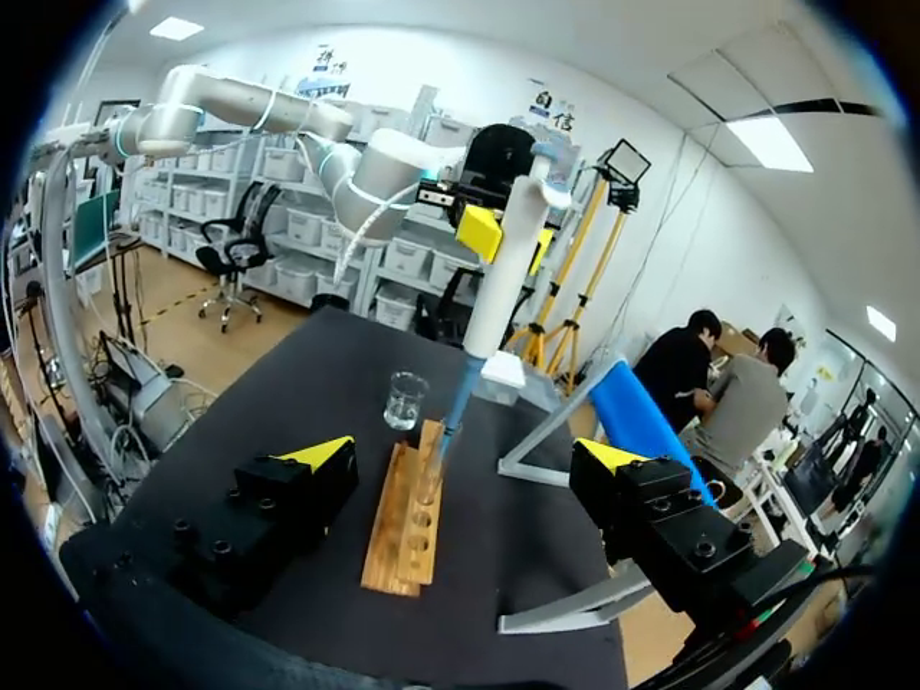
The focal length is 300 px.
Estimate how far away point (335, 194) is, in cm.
40.4
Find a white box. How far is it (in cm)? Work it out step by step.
Position in the image: (407, 255)
Edges: (399, 272), (413, 237)
Size in the image = sqrt((413 - 399)^2 + (272 - 237)^2) = 38 px
Physical size: about 24.3 cm
Distance = focal length * physical size / size in the image = 300 * 24.3 / 38 = 191.8 cm
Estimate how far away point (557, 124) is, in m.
1.865
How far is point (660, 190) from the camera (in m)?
1.980
